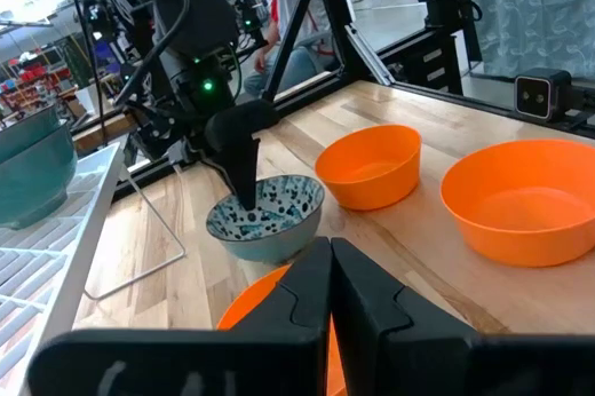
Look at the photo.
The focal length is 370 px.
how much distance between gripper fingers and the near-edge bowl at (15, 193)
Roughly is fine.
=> 259 mm
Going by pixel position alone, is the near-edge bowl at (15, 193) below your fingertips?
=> no
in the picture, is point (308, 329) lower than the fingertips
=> yes
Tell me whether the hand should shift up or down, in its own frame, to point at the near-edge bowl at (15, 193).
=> down
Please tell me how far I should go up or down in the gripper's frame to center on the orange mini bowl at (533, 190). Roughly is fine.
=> down by 54 mm
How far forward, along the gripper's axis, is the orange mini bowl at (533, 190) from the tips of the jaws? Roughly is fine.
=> 212 mm
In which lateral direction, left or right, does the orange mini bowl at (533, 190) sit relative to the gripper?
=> right
